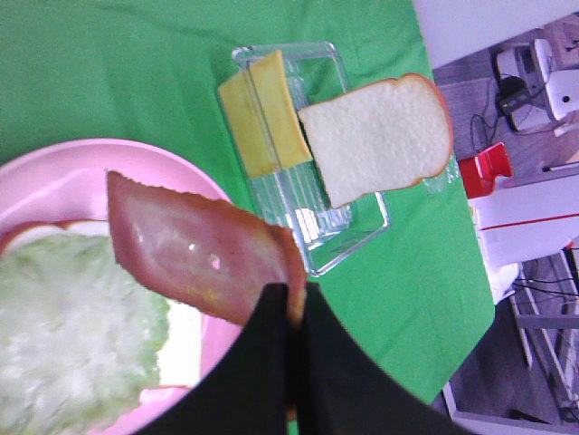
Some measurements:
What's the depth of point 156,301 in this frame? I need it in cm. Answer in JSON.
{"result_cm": 28}
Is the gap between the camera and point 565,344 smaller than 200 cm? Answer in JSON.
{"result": false}
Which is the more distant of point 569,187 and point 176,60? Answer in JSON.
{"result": "point 569,187"}
